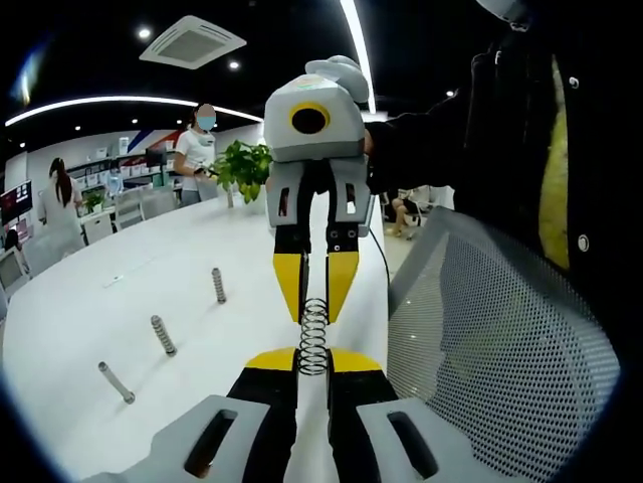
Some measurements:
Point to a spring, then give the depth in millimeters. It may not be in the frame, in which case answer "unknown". (218, 285), 303 mm
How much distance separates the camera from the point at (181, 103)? approx. 2863 mm
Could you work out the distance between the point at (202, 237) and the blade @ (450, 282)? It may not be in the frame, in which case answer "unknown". unknown
